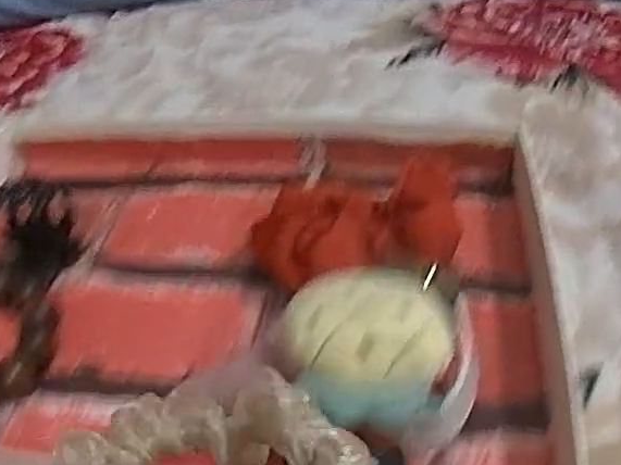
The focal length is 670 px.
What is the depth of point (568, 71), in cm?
48.3
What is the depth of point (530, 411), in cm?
25.9
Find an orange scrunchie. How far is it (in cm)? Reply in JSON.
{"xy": [322, 229], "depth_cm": 29.0}
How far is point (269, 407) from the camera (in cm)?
12.1
